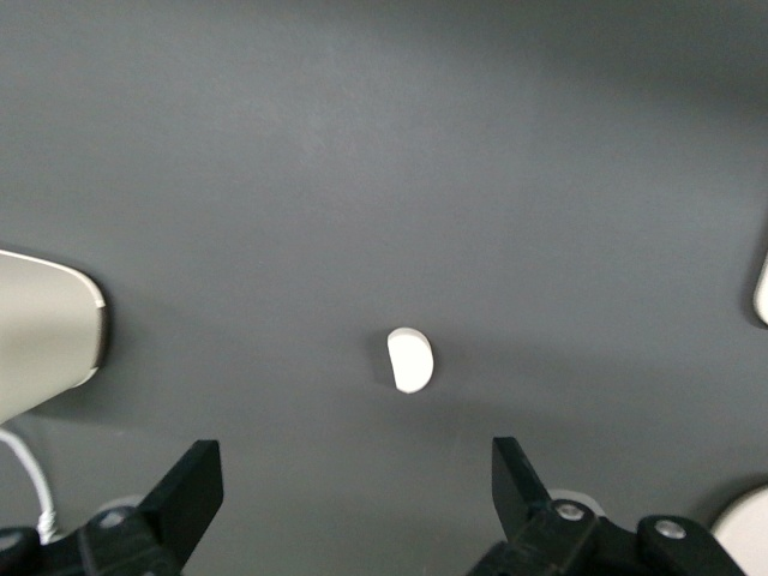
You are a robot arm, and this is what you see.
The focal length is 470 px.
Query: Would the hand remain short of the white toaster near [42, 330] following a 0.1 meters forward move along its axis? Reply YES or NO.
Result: YES
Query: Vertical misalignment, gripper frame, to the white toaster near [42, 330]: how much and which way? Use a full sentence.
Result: The vertical component of the white toaster near [42, 330]'s offset from the gripper axis, in the wrist image, is 0.007 meters up.
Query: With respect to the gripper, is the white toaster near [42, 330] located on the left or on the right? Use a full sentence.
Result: To grasp the white toaster near [42, 330], the jaws have to slide left.
